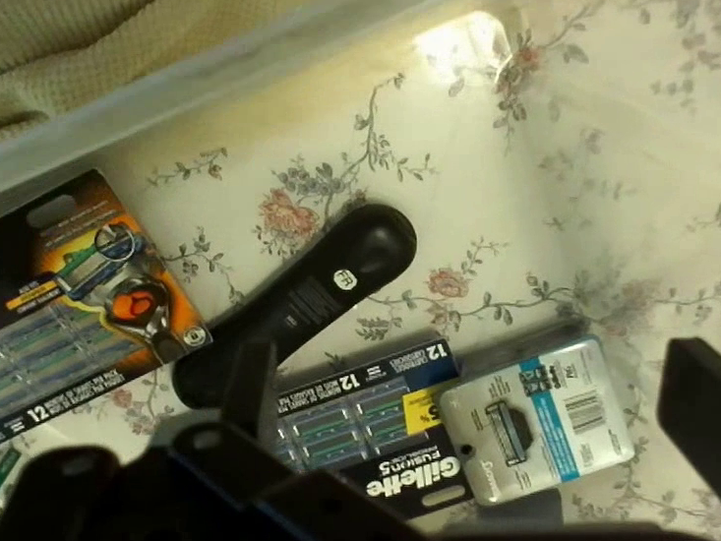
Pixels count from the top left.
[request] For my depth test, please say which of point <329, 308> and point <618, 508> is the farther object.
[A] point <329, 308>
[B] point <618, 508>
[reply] B
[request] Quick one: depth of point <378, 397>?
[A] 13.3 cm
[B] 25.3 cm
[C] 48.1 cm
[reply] C
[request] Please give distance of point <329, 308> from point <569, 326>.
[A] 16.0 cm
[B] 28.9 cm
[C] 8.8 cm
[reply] A
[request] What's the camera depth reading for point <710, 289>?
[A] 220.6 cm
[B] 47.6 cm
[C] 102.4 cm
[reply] B
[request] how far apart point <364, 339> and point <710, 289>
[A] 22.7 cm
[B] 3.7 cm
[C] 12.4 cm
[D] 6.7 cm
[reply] A
